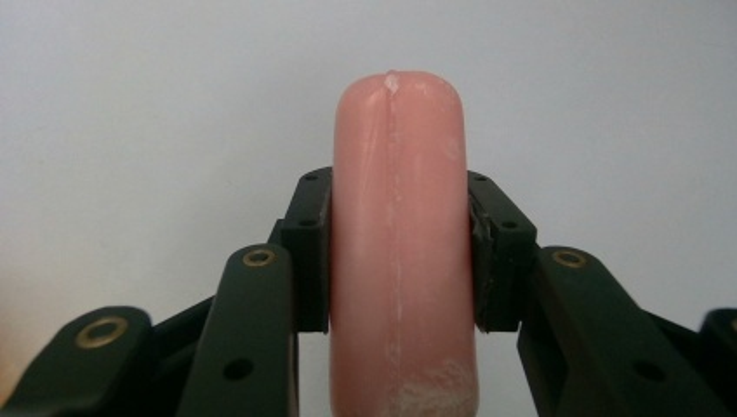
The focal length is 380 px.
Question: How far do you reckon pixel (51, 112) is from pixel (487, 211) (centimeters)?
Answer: about 25.7 cm

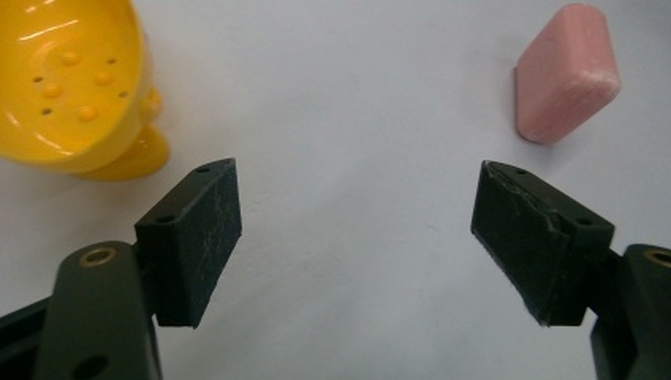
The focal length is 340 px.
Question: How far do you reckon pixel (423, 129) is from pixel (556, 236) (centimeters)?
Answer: about 14.8 cm

